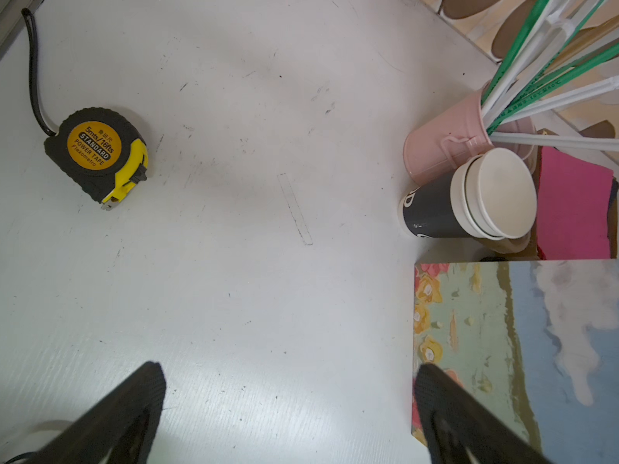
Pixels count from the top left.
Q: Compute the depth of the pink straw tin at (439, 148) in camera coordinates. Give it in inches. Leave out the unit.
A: 13.5
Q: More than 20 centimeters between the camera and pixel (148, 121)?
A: Yes.
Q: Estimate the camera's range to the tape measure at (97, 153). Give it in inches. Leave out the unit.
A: 8.5
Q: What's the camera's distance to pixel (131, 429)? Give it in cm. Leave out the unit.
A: 7.6
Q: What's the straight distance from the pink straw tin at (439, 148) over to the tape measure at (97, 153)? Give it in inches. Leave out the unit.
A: 14.8
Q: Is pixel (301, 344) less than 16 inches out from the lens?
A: Yes.
